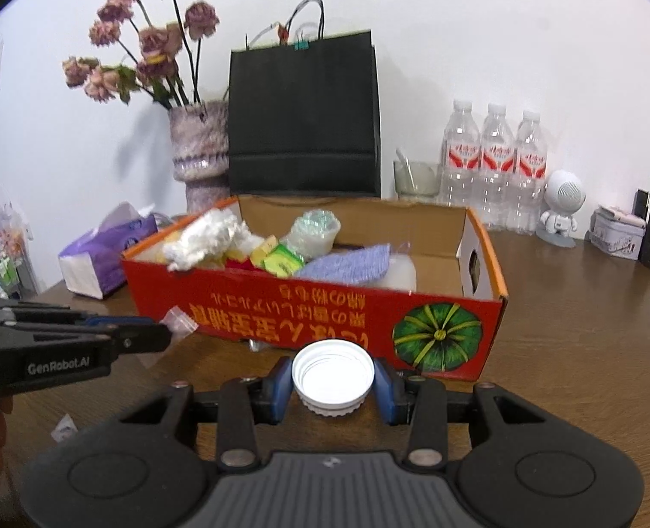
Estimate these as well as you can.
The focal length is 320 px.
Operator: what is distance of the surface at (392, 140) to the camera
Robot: Looks like 21.2 in.
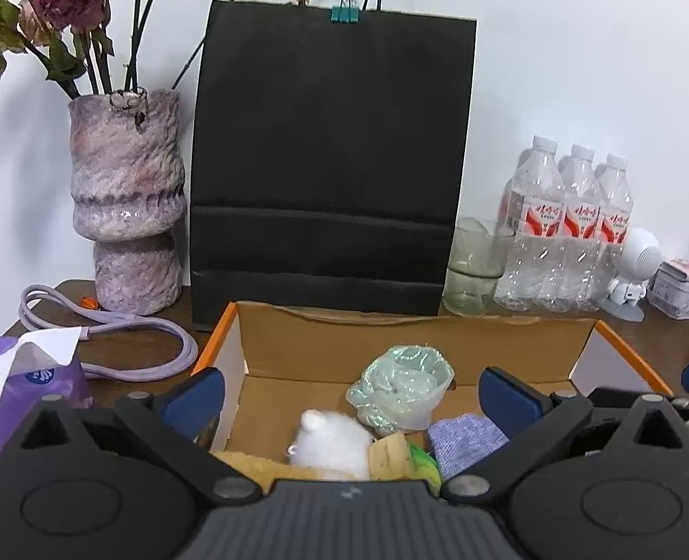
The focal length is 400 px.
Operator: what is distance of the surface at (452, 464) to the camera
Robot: Looks like 8.8 in.
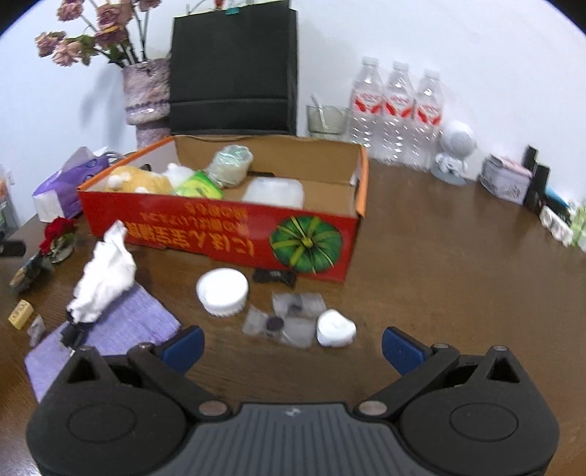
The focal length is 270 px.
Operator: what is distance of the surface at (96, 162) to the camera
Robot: Looks like 13.6 in.
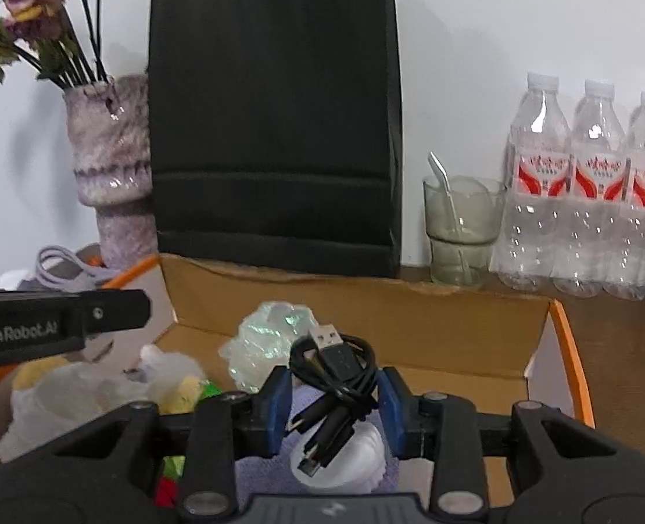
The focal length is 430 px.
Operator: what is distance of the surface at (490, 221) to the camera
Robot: Looks like 15.4 in.
